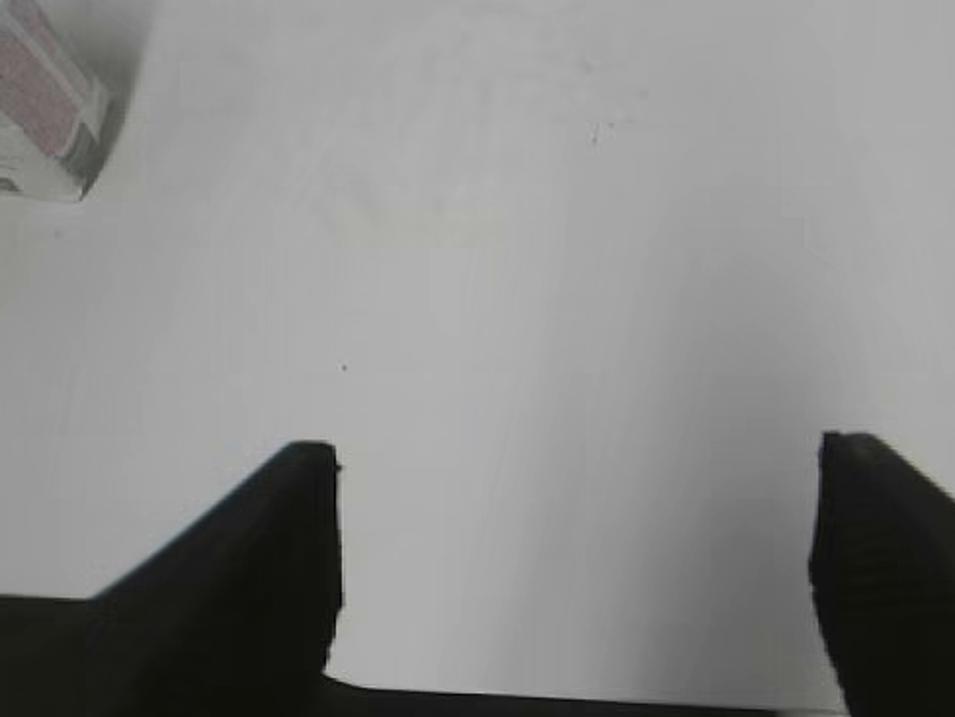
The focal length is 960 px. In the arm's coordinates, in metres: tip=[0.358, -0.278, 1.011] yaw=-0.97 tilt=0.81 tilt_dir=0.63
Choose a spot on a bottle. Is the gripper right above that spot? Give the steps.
Bottle: pixel (24, 86)
Spot straight below the gripper: (588, 629)
Error right in the image: about -0.204 m
Error up in the image: about 0.188 m
Image right, in the arm's axes = (cos(yaw), sin(yaw)) = (cos(-0.97), sin(-0.97)) = (0.565, -0.825)
Image up, in the arm's axes = (-sin(yaw), cos(yaw)) = (0.825, 0.565)
Move = error right * image right + error up * image up = -0.204 * (0.565, -0.825) + 0.188 * (0.825, 0.565) = (0.040, 0.275) m
Target = tip + move = (0.358, -0.278) + (0.040, 0.275) = (0.398, -0.003) m
Distance to move = sqrt(0.040^2 + 0.275^2) = 0.278 m
Lined up (within 0.02 m)? 0.278 >= 0.02, so no
